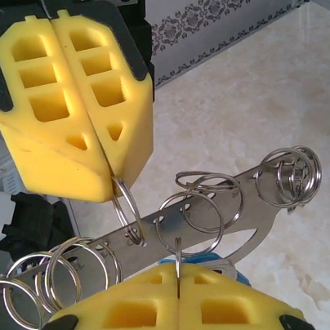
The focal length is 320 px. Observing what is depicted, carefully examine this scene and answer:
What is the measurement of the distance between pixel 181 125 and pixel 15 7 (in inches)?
21.40

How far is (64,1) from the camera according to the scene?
118mm

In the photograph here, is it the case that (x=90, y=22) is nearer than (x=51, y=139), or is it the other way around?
(x=51, y=139)

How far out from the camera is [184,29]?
745 millimetres

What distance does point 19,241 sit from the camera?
45.5 centimetres

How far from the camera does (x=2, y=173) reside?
743mm

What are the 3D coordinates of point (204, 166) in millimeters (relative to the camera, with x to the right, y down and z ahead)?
(71, 3, 584)

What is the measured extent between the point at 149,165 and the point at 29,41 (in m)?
0.52

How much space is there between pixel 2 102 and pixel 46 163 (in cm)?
2.2

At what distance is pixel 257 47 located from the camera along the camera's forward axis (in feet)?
2.34

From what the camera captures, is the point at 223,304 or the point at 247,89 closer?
the point at 223,304

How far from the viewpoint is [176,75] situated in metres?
0.81

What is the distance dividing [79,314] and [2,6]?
0.12 meters

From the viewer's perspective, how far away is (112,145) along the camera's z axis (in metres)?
0.10

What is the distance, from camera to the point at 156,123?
0.68 meters

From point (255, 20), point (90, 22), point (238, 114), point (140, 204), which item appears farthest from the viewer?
point (255, 20)

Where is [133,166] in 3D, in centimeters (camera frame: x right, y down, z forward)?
(-1.0, 0.1, 10.6)

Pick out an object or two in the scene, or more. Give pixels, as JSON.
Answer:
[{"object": "key", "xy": [231, 267]}]
